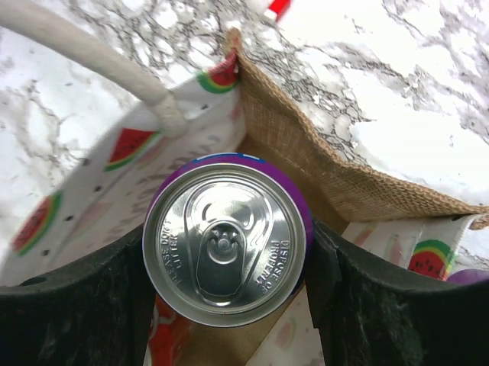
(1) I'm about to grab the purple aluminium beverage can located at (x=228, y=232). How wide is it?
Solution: 5.4cm
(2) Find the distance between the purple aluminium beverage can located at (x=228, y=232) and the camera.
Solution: 9.8cm
